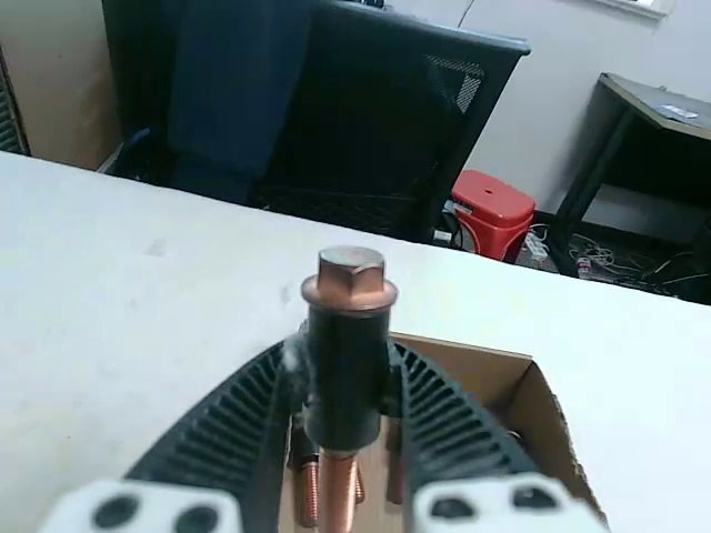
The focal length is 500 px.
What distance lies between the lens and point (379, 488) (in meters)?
0.28

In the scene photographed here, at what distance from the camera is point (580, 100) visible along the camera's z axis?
7.269ft

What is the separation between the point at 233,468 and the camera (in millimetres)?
87

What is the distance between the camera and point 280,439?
0.340 ft

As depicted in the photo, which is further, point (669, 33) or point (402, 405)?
point (669, 33)

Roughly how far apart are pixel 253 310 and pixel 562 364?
10.43 inches

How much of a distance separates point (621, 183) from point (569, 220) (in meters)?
0.28

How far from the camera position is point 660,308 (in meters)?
0.55

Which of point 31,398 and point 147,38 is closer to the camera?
point 31,398

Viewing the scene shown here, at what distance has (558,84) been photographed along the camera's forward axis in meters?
2.18

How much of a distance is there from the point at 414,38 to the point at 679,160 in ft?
7.26

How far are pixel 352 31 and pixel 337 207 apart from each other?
0.31 meters

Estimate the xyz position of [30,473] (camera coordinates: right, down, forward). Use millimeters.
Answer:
(-163, 101, 243)

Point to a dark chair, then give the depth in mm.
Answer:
(367, 111), 657 mm

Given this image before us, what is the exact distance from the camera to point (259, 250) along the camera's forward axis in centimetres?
45.6

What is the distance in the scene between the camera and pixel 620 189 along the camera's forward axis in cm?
239.5

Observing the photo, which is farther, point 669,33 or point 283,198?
point 669,33

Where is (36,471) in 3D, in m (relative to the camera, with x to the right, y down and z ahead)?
(-0.162, 0.101, 0.245)
